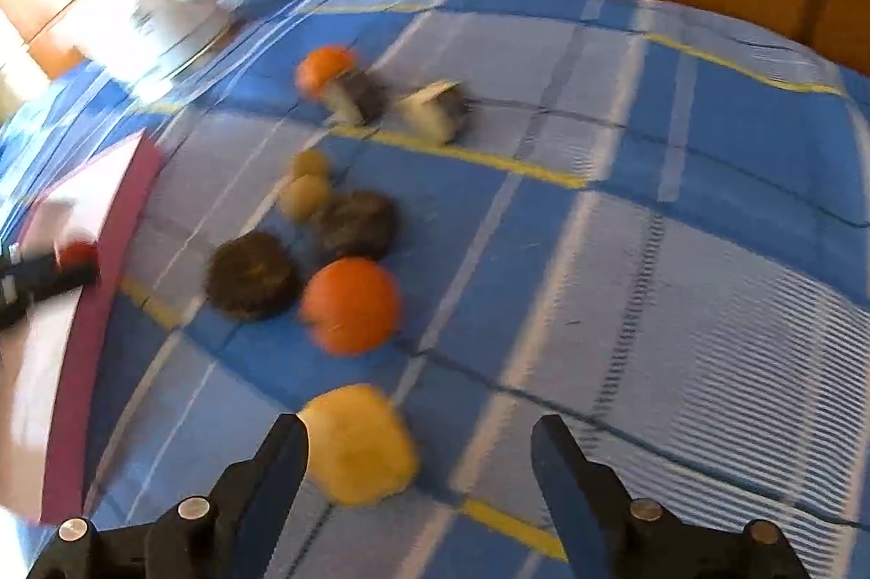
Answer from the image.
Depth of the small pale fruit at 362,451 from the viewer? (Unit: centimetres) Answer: About 14.9cm.
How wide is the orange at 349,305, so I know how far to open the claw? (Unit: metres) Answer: About 0.040m.
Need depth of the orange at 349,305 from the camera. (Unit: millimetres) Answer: About 168mm.
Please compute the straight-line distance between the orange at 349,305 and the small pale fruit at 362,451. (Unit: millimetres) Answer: About 56mm.
